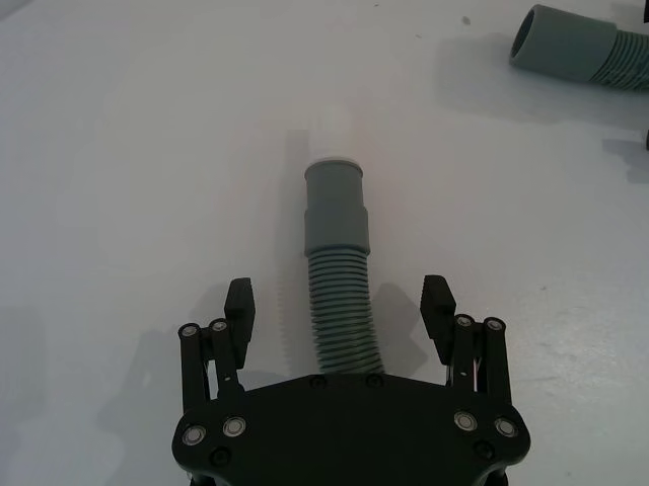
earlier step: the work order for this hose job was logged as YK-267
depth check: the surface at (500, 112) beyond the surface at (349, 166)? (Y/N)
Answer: Y.
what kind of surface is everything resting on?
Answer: a plain, smooth whitish surface
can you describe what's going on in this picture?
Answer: a black two-fingered gripper is open over a ribbed grey-green hose with a smooth cuff on its end. another similar hose end comes in from the top right. they're both on a plain pale surface with soft shadows around them.
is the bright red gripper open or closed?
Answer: the gripper is actually black, and its jaws are open.
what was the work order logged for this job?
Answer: the work order was YK-267.
